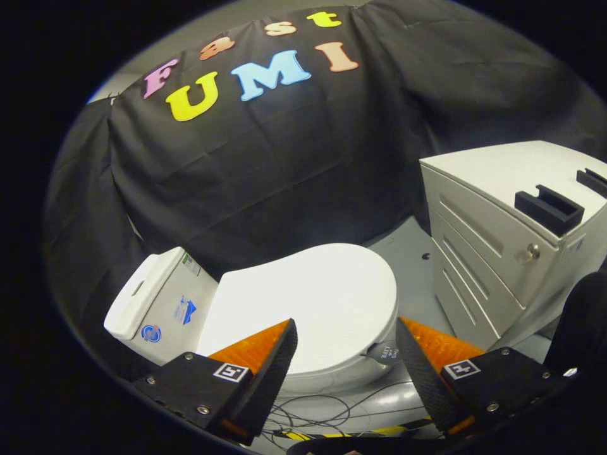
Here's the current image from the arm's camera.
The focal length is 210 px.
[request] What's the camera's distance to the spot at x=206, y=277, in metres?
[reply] Roughly 0.550 m.
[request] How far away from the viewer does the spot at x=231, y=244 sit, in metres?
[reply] About 1.133 m.
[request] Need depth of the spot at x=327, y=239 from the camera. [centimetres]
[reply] The spot at x=327, y=239 sits about 119.0 cm away.
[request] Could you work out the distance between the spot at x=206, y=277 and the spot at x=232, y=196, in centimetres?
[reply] Estimated: 58.5 cm.
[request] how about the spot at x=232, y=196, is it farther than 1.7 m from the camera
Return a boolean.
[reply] False
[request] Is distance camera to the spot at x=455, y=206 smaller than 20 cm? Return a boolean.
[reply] False
